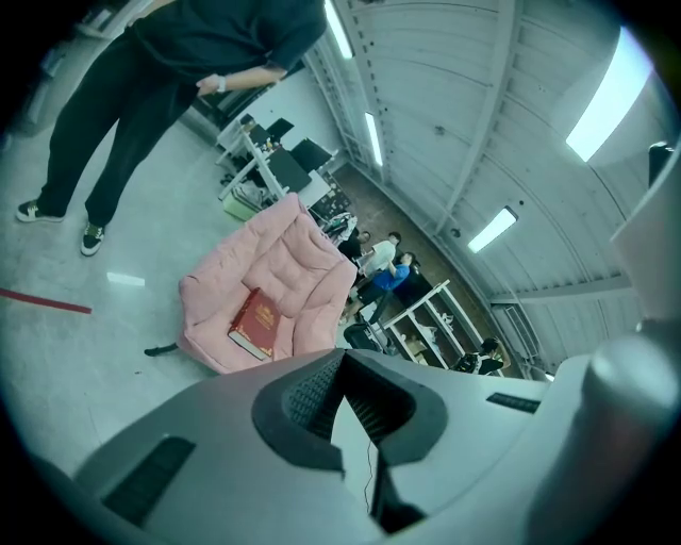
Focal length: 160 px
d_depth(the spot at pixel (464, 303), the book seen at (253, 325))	243 centimeters
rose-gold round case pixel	rose-gold round case not visible
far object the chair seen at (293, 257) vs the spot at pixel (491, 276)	the spot at pixel (491, 276)
